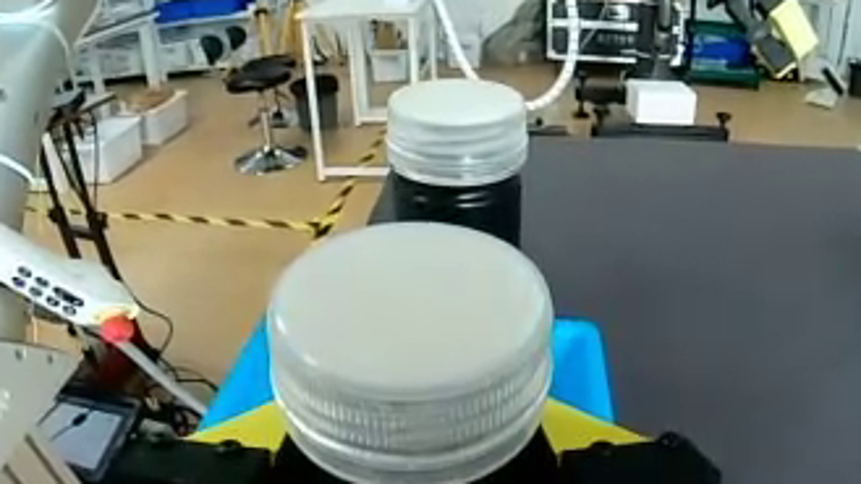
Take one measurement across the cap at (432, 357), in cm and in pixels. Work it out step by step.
Actual size ≈ 3.9 cm
Opposite edges: (273, 357), (550, 357)
Apparent size = 550 - 273 = 277 px
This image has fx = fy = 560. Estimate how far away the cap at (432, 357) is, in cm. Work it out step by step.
Depth = focal length · actual size / apparent size = 560 · 3.9 / 277 = 7.9 cm
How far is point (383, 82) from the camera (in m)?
3.28
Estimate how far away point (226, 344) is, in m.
1.44
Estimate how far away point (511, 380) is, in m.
0.07
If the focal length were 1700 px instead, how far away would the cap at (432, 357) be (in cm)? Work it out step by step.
Depth = focal length · actual size / apparent size = 1700 · 3.9 / 277 = 23.9 cm
